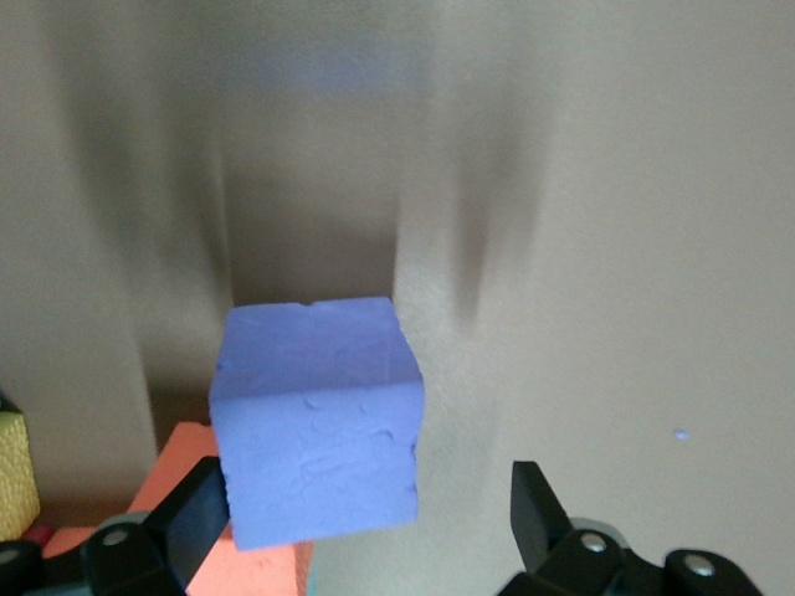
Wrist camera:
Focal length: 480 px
In reality, the purple block near (318,396) is 55 mm wide.
Between the purple block near (318,396) and the orange block near (268,571), the object deeper in the scene is the orange block.
